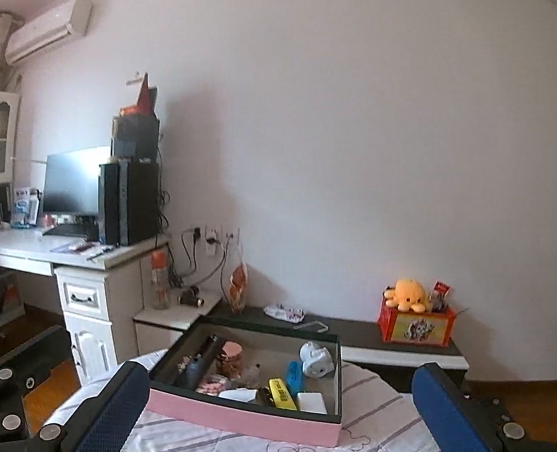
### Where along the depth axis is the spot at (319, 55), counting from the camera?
135.4 centimetres

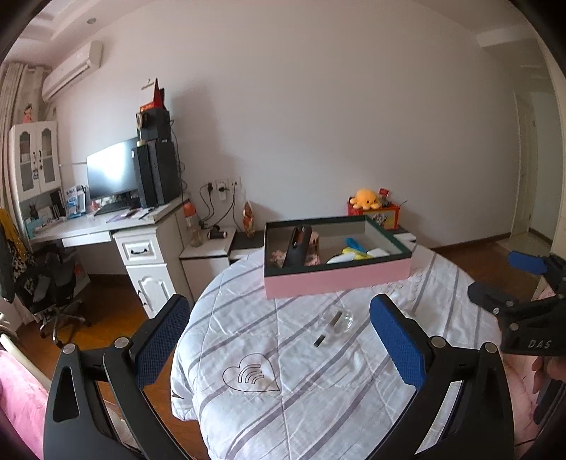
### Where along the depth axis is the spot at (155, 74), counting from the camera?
107.7 centimetres

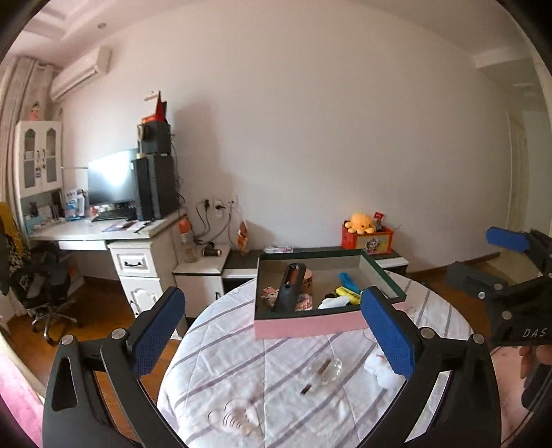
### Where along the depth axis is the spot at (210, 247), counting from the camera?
131.0 centimetres

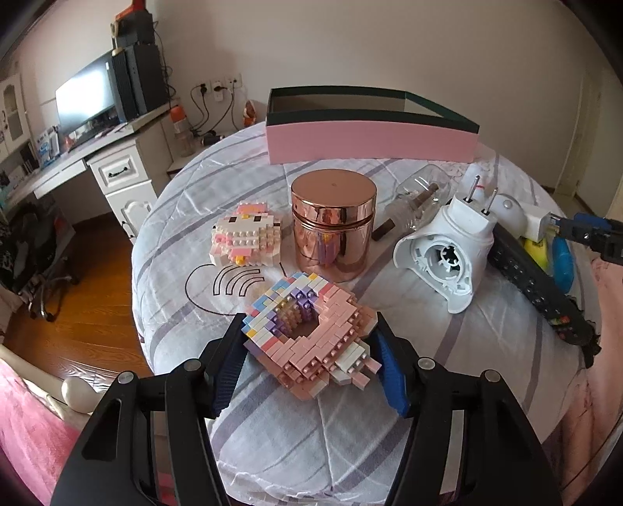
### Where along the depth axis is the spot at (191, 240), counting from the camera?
16.4 centimetres

